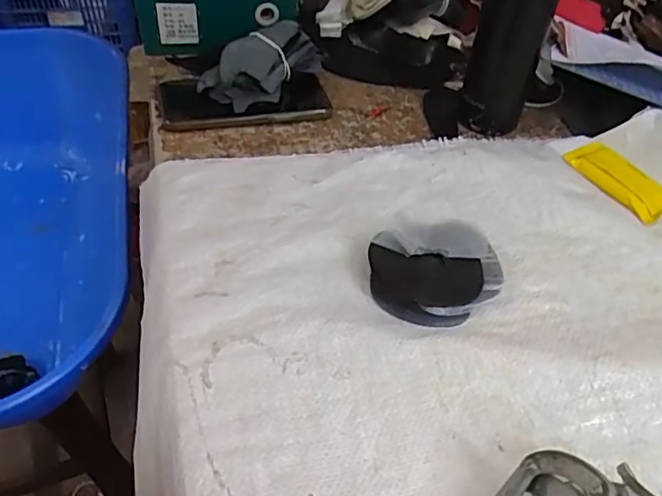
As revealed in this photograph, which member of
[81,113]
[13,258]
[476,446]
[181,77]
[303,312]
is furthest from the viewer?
[81,113]

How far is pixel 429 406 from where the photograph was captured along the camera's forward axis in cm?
35.4

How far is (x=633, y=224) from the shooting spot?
0.485 metres

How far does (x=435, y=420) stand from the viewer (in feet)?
1.145

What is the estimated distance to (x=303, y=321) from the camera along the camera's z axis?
389mm

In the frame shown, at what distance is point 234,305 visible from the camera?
0.391 metres

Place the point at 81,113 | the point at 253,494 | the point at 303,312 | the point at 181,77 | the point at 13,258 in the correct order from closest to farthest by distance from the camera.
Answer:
the point at 253,494
the point at 303,312
the point at 181,77
the point at 13,258
the point at 81,113

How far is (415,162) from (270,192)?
142mm

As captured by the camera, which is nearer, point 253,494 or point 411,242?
point 253,494

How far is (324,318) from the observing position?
0.390 m

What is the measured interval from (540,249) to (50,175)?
0.710 metres

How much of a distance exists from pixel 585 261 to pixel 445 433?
0.204 meters

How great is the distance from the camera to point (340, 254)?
435mm

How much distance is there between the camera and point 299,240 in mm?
443

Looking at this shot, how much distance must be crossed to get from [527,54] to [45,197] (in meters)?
0.651

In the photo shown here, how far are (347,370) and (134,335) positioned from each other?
0.999m

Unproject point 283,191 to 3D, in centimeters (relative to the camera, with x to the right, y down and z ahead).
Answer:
(-4.0, -4.8, 47.9)

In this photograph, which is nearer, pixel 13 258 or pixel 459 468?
pixel 459 468

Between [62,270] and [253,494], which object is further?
[62,270]

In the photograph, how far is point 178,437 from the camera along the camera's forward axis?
33.0 cm

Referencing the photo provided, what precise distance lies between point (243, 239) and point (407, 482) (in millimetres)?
210

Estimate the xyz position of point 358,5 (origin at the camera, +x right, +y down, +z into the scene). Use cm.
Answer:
(3.4, -29.7, 68.1)

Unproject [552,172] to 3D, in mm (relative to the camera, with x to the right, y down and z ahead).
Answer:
(206, -70, 517)
